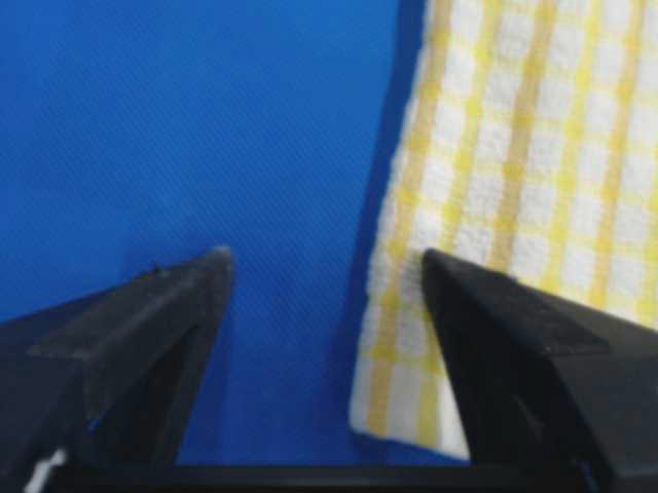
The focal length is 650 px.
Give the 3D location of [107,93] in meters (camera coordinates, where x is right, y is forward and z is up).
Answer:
(-0.048, 0.152, 0.035)

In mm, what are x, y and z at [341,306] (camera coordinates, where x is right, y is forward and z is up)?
(6, 154, -15)

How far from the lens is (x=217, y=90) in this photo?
15.3cm

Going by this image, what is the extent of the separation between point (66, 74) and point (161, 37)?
0.078 feet

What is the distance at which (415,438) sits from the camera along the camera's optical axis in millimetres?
148

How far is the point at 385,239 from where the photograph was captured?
0.15 metres

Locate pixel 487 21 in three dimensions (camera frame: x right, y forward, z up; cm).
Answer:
(4.2, 16.0, 5.4)

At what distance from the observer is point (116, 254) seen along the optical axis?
0.15m

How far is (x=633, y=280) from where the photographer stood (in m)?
0.16

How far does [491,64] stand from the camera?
15.9 centimetres

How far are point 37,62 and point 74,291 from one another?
0.177 feet

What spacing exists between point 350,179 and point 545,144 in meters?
0.05

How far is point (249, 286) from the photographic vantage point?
152mm

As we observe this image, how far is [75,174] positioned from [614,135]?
5.16 inches

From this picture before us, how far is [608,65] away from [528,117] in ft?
0.09

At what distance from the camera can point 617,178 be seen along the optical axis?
16.2 cm

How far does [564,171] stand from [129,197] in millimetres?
105

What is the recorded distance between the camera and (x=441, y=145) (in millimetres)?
155
